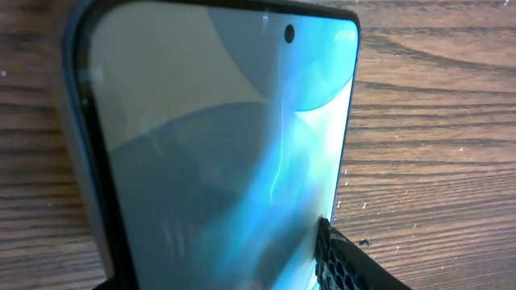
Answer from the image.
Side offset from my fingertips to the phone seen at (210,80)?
1.2 cm to the left

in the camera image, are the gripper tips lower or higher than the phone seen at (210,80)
lower

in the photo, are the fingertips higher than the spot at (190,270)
yes

